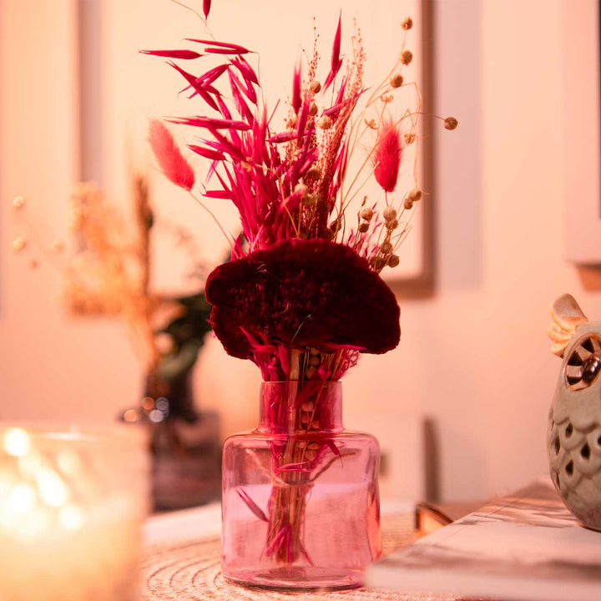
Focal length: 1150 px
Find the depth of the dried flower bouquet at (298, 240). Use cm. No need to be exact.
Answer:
about 61 cm
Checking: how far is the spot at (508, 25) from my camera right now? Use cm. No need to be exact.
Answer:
about 93 cm
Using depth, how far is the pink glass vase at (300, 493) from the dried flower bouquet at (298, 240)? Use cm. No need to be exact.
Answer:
about 14 cm
